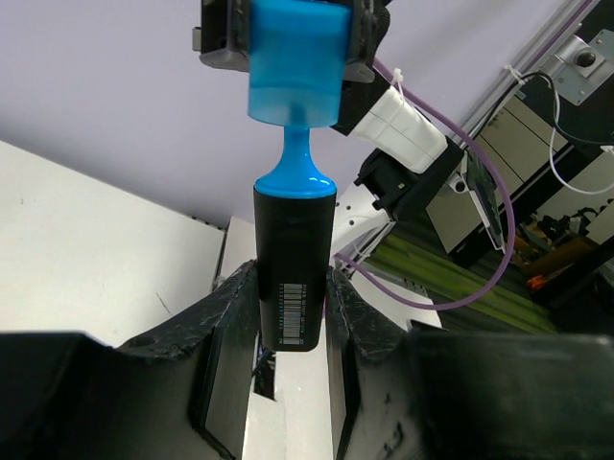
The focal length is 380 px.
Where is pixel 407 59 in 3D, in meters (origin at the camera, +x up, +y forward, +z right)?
(0.294, 0.633, 0.169)

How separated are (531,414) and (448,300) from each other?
3.037 metres

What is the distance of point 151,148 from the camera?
73.0 cm

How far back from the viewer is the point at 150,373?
0.106 feet

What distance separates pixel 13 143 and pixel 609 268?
4.407 metres

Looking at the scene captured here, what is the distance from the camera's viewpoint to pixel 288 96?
0.104 m

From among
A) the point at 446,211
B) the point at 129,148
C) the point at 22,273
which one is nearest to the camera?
the point at 22,273

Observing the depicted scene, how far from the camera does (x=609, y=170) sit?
3.117 m

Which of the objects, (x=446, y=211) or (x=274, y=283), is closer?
(x=274, y=283)

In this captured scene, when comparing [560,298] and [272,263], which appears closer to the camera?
[272,263]

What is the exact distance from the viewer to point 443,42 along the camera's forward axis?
0.616 metres

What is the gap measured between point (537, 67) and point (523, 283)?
3.896m

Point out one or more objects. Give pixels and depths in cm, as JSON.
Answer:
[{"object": "blue shoulder", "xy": [295, 180], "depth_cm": 12.1}, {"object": "cap", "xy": [296, 62], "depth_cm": 9.9}]

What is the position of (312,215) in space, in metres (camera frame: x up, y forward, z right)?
(0.006, 0.124, 0.002)

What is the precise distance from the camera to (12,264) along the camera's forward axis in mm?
527

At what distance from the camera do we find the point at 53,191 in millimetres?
651

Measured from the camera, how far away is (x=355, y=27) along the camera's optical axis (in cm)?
9.7

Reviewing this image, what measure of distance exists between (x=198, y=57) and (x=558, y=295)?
13.795 feet
